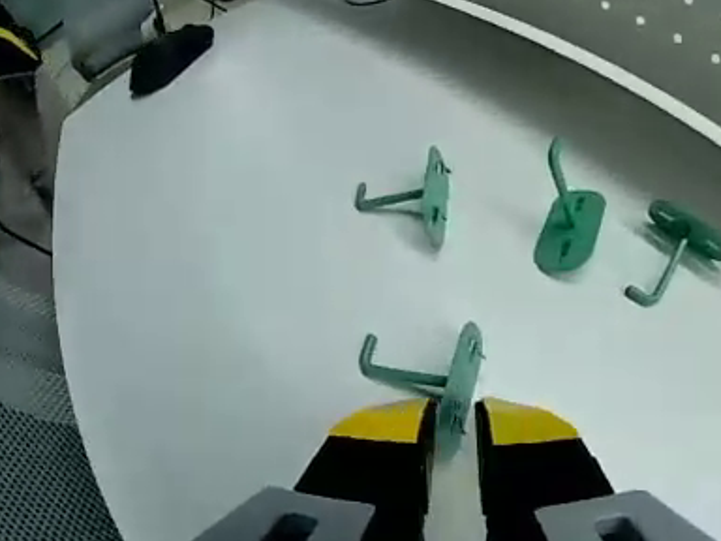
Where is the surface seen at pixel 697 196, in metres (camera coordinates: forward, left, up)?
(0.143, -0.166, 0.032)

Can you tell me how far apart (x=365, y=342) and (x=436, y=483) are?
2.29 inches

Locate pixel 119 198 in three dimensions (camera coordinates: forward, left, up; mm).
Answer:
(237, 171, 41)

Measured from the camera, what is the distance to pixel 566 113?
190 millimetres

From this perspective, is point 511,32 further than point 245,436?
Yes

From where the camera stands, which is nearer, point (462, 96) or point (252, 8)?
point (462, 96)

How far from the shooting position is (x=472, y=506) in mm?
112

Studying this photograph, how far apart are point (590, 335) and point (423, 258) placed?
7.4 centimetres

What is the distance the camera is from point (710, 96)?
0.466ft

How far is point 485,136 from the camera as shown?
7.57 inches

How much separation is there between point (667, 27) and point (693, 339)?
17.3 cm

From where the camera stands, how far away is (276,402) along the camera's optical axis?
146 mm

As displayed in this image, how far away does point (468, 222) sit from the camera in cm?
16.8

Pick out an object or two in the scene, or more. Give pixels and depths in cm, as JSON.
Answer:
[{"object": "green hook", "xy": [460, 372], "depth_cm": 12.2}, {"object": "mouse", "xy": [173, 53], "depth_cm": 31.4}, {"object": "white table", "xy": [201, 241], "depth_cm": 19.7}]

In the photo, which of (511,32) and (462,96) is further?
(511,32)

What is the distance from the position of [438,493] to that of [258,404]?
0.074 metres

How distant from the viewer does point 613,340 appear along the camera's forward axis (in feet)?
0.413

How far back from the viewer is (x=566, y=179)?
167 millimetres
